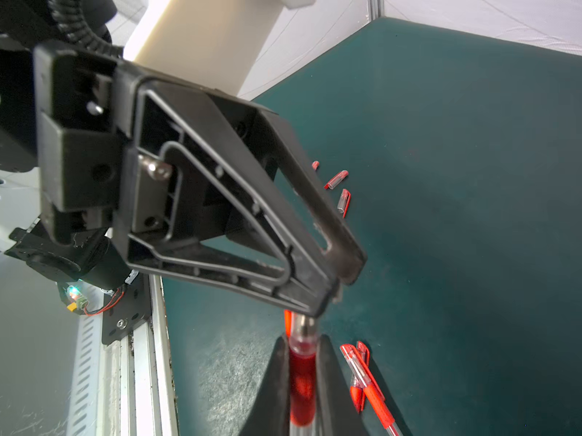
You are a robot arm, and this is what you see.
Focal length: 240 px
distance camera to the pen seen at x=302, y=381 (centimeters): 7.3
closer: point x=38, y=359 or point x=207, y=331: point x=207, y=331
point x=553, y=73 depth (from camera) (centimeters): 36.5
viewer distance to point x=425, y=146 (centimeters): 36.6
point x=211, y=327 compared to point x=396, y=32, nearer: point x=211, y=327
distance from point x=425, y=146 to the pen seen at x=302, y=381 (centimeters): 38.4
